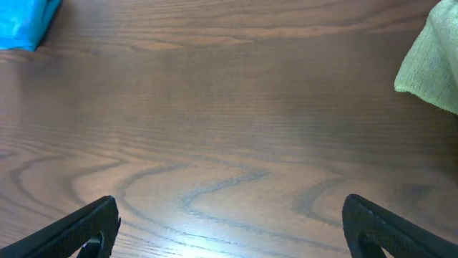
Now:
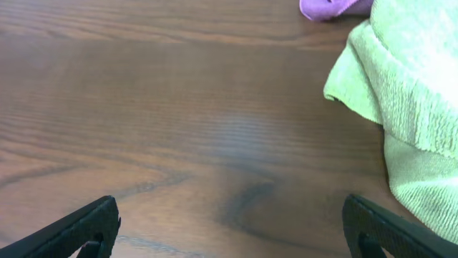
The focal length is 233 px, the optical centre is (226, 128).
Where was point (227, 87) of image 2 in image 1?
[294, 86]
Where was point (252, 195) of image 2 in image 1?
[322, 188]
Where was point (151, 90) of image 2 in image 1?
[224, 95]
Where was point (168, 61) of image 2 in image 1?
[235, 64]
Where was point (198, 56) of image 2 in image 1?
[262, 56]
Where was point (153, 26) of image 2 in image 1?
[216, 27]
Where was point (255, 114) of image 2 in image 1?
[322, 112]
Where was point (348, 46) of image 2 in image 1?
[427, 26]
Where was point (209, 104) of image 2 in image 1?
[277, 105]
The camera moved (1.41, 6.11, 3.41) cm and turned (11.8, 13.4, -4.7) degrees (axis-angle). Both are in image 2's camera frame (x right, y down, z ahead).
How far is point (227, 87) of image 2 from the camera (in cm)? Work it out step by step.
Same point in image 1: (294, 86)
Lens distortion: small
With the camera's turn undone = (294, 86) rotated by (-11.8, -13.4, 4.7) degrees = (238, 138)
Disparity in y = 138 - 87 = 51 px
Pixels from centre = 138 - 128 = 10 px
Depth = (focal length * move down - pixels from centre * move ahead) / disparity = (233 * 6.11 - 10 * 3.41) / 51 = (1423.63 - 34.1) / 51 = 1389.53 / 51 = 27.2 cm
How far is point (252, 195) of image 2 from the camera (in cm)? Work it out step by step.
Same point in image 1: (322, 188)
Lens distortion: small
With the camera's turn undone = (322, 188) rotated by (-11.8, -13.4, 4.7) degrees = (261, 243)
Disparity in y = 243 - 195 = 48 px
Pixels from centre = 243 - 128 = 115 px
Depth = (focal length * move down - pixels from centre * move ahead) / disparity = (233 * 6.11 - 115 * 3.41) / 48 = (1423.63 - 392.15) / 48 = 1031.48 / 48 = 21.5 cm
